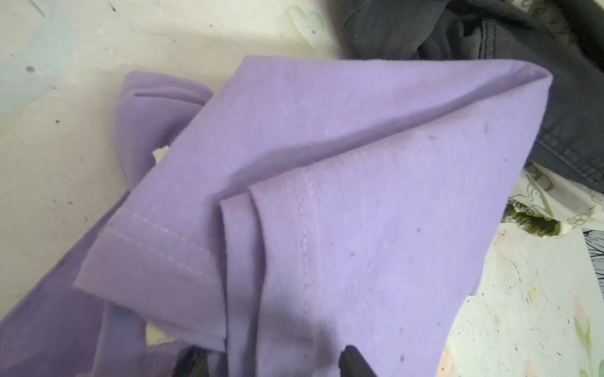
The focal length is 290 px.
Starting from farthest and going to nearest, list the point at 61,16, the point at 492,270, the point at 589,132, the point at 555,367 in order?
the point at 555,367, the point at 492,270, the point at 589,132, the point at 61,16

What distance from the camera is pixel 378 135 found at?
0.430ft

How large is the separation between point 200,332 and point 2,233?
3.49 inches

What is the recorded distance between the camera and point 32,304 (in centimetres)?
9.6

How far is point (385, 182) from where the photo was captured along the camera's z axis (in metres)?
0.11

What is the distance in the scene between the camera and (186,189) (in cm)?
8.4

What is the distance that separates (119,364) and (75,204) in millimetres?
71

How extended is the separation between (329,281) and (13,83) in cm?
14.7

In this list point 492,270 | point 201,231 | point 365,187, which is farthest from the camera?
point 492,270

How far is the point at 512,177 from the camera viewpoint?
17.7 cm

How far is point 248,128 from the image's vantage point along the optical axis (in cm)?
10.1

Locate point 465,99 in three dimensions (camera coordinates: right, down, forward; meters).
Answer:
(0.087, -0.045, 0.167)

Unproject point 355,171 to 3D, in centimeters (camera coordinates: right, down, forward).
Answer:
(1.9, -0.5, 10.6)

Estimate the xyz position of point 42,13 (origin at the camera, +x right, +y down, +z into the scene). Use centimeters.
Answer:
(-11.8, -7.4, 12.3)

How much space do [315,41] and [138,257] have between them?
0.670ft

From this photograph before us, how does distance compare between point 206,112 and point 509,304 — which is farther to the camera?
point 509,304

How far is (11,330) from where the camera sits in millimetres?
91

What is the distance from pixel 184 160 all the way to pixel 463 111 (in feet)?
0.44

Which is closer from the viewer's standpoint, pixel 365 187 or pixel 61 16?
pixel 365 187

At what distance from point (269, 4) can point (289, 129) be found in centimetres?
14.3

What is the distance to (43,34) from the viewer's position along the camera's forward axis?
0.397 ft

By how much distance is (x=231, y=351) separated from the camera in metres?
0.08
